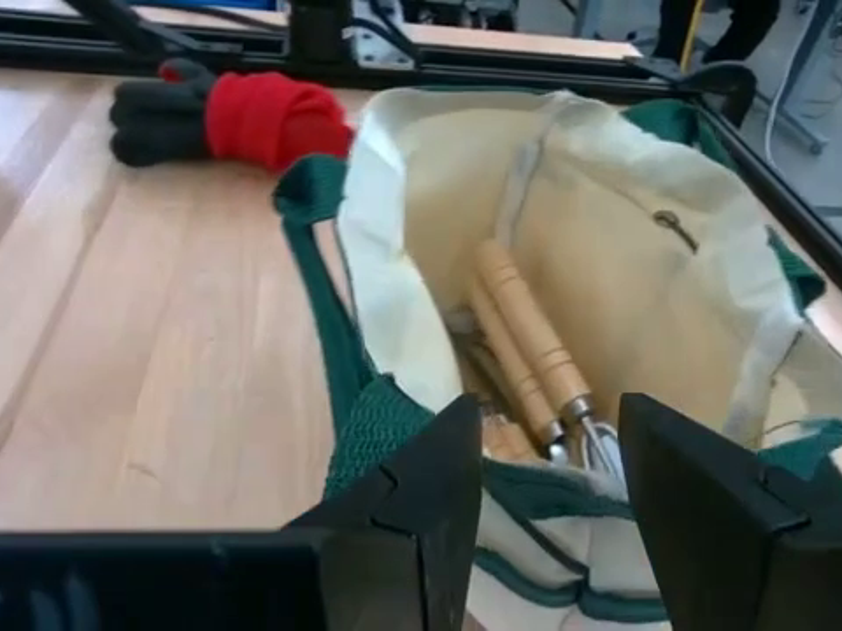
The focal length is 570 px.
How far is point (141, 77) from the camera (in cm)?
47.3
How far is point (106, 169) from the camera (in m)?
0.379
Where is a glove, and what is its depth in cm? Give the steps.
Pixel: (258, 120)
Edges: (111, 110), (342, 121)
Size in pixels = sqrt((342 - 111)^2 + (121 - 110)^2) = 231 px
Physical size ≈ 14.8 cm
Distance = focal length * physical size / size in pixels = 570 * 14.8 / 231 = 36.5 cm
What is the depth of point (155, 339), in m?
0.285
